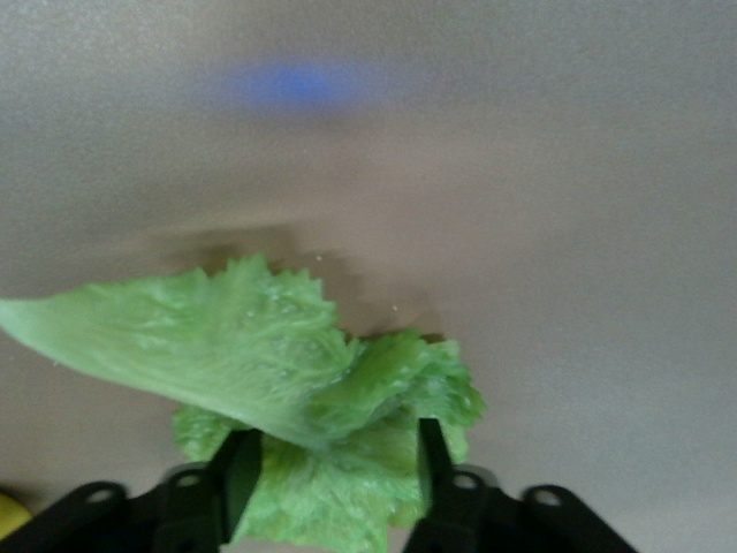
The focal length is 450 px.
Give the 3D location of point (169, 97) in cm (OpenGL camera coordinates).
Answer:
(-4.7, 4.3, -10.4)

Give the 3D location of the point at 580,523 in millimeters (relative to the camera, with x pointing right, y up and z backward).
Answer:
(46, -54, -96)

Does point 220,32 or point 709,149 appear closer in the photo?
point 220,32

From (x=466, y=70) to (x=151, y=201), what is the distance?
0.087 m

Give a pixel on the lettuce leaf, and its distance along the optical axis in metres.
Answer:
[289,381], 0.120 metres

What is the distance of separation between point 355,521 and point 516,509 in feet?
0.257

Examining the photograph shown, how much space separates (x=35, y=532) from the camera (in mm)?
95

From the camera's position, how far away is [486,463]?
185 mm

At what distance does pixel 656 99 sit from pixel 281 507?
17.0 cm

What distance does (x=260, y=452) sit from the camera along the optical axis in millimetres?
156

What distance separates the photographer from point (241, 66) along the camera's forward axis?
10.2 centimetres

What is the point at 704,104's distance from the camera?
0.117 meters

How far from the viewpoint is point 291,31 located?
0.100 meters

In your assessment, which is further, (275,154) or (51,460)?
(51,460)

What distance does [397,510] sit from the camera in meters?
0.170

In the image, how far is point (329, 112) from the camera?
10.9 centimetres

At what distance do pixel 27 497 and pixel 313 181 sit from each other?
0.549 feet
